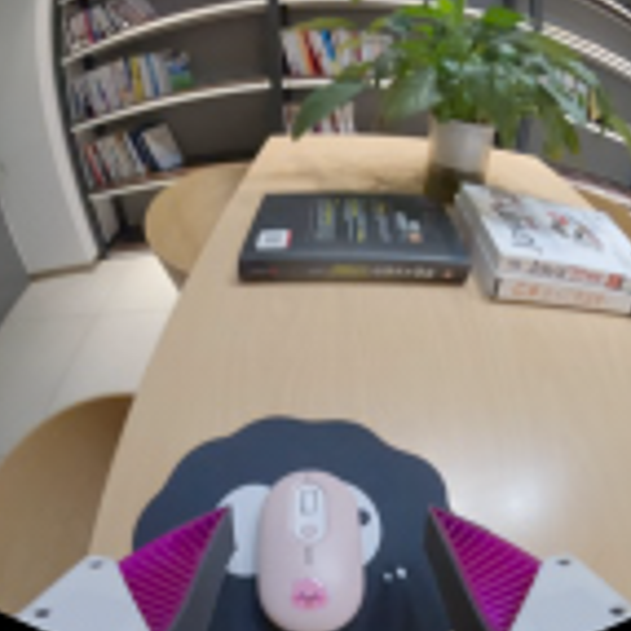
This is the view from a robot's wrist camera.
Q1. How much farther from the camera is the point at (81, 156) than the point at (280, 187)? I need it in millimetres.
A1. Roughly 1107 millimeters.

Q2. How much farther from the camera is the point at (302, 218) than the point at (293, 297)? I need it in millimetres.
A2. Roughly 71 millimeters.

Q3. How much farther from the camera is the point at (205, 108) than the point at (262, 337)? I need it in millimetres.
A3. Roughly 1442 millimeters.

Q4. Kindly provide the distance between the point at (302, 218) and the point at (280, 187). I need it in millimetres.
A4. Roughly 190 millimeters.

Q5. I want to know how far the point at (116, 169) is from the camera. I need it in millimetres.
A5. Roughly 1830 millimeters.

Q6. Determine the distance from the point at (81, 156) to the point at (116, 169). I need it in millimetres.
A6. Roughly 251 millimeters.

